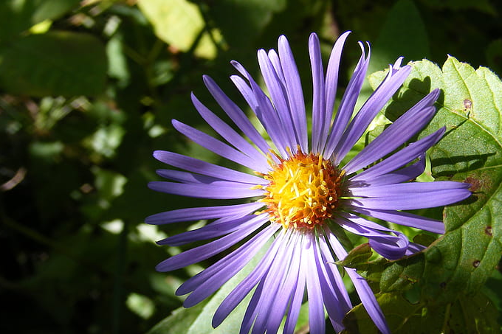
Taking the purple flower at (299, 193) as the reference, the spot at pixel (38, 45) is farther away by 3.9 cm.
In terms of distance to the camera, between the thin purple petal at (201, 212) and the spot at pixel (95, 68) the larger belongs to the spot at pixel (95, 68).
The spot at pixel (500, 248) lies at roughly 8.9 cm from the camera.
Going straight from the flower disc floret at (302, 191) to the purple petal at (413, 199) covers 2.1 cm.
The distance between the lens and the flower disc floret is 10.7 cm.
